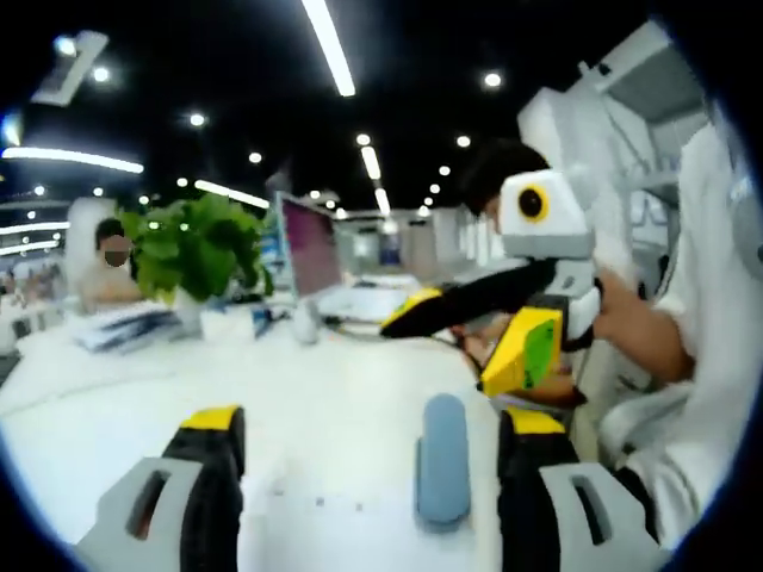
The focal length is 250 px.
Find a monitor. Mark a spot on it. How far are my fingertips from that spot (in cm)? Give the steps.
Where the fingertips would meet: at (376, 392), depth ≈ 12.4 cm
Monitor: at (309, 244), depth ≈ 58.4 cm
Ahead = object depth - fingertip depth = 58.4 - 12.4 = 46.0 cm
Right of the fingertips ≈ -17.1 cm
Down from the fingertips ≈ -17.0 cm
Total distance = sqrt(ahead^2 + right^2 + down^2) = sqrt(46.0^2 + (-17.1)^2 + (-17.0)^2) = 51.9 cm
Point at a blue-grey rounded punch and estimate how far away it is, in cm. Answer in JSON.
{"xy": [444, 459], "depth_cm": 8.8}
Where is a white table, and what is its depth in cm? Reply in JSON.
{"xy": [309, 405], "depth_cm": 20.5}
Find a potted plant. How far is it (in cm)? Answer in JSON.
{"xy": [198, 244], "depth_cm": 33.3}
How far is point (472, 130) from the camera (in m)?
3.137
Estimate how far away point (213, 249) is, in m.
0.356
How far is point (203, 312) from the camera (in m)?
0.353
